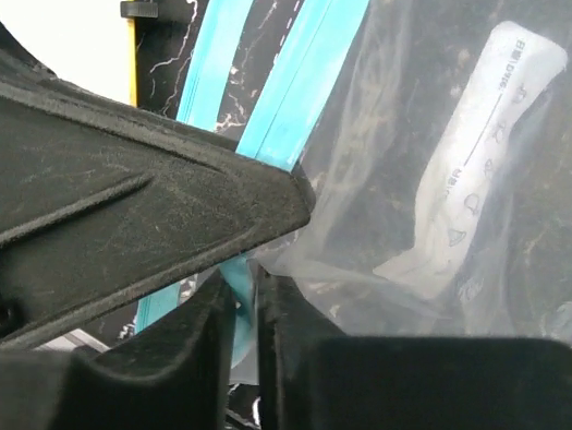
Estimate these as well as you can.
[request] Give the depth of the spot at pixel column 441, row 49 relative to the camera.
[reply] About 30.9 cm.
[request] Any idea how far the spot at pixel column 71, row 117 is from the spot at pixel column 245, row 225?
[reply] About 4.4 cm.
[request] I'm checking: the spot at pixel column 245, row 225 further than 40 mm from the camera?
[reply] Yes.
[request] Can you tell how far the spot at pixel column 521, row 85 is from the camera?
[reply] About 28.8 cm.
